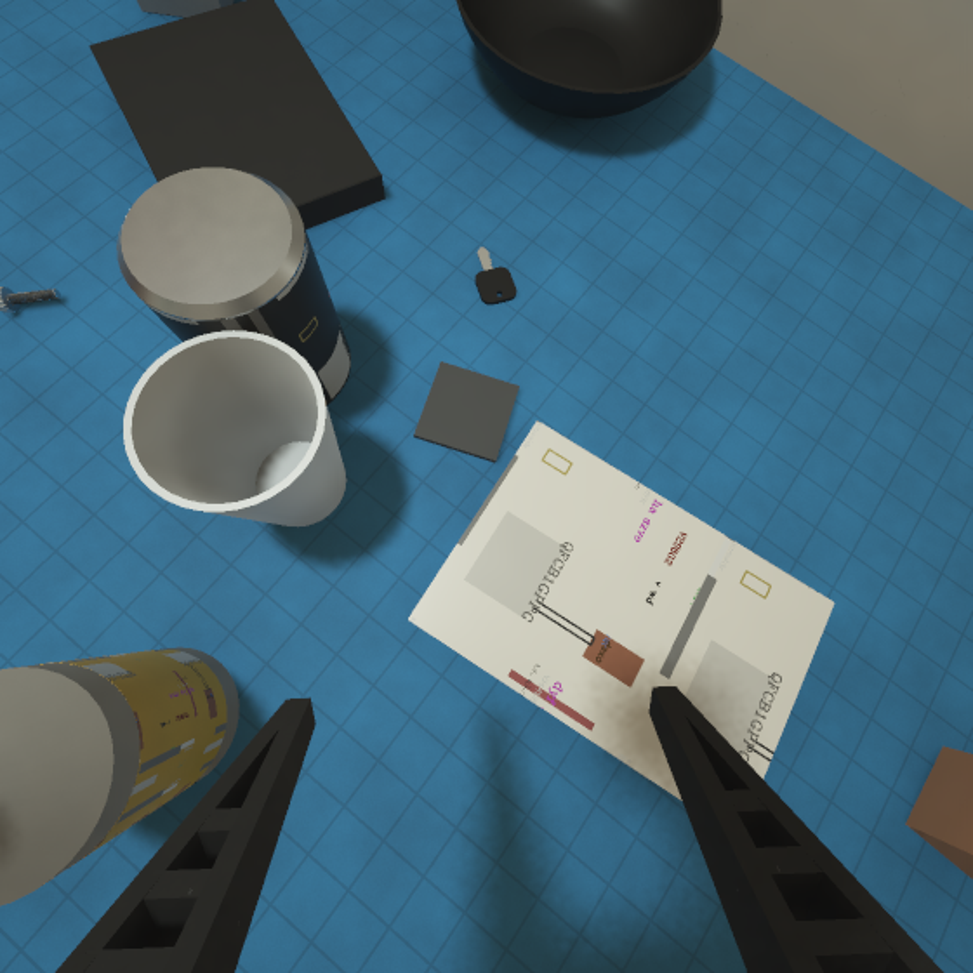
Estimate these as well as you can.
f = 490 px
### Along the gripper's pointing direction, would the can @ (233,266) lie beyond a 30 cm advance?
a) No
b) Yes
a

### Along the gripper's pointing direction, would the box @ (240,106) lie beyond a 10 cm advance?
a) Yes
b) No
a

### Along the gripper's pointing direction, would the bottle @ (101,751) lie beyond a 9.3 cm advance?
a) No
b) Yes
a

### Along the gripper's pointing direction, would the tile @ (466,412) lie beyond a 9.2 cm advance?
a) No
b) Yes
b

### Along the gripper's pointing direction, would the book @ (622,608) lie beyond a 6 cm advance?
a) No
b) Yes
b

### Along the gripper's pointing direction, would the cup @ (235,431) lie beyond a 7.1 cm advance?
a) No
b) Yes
b

